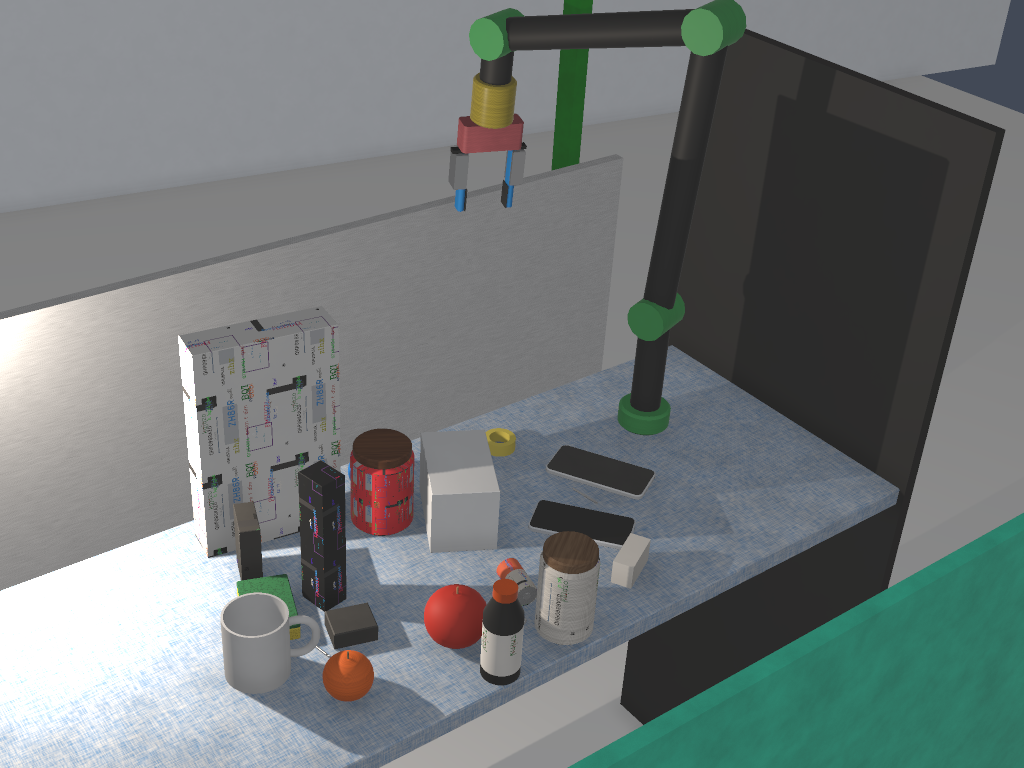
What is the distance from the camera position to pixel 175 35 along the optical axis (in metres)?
4.666

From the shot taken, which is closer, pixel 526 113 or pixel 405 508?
pixel 405 508

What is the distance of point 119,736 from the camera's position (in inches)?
61.99

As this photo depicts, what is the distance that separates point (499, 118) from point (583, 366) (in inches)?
25.63

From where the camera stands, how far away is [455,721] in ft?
5.390

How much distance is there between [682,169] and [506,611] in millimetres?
690

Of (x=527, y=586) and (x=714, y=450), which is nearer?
(x=527, y=586)

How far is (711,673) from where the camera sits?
2588 mm

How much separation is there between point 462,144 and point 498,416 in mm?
429

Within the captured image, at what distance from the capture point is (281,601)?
1652 millimetres

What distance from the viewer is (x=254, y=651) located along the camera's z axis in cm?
160.7

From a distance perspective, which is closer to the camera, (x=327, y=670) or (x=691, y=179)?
(x=327, y=670)

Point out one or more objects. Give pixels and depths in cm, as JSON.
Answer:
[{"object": "mug", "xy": [260, 653], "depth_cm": 161.1}, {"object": "box", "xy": [248, 541], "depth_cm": 175.9}]

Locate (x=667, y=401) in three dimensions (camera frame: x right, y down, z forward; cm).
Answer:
(24.7, 2.8, 218.9)

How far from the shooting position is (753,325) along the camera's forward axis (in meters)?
2.227

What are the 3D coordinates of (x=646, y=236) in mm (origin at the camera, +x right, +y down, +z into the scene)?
(469, -514, 4798)

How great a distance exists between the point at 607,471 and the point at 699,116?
539 millimetres

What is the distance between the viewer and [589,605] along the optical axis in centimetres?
171.6
